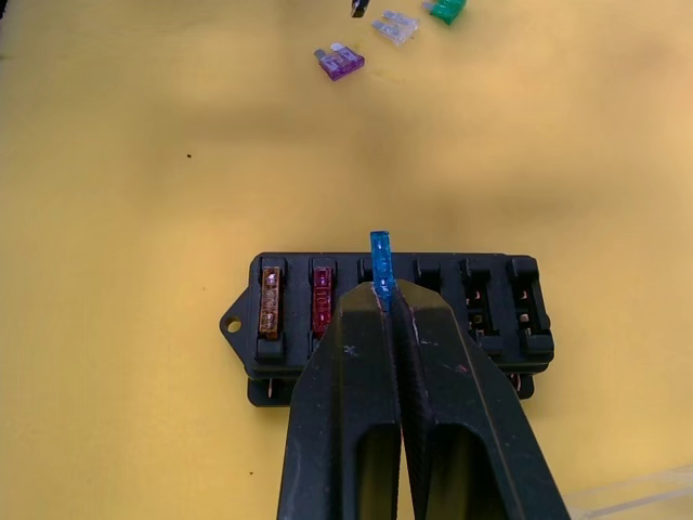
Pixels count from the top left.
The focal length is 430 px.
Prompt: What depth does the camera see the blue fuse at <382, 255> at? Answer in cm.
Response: 10.3 cm

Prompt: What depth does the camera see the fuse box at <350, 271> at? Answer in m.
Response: 0.131 m

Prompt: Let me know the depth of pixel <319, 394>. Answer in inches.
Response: 2.5 in

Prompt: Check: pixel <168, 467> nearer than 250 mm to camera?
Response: yes

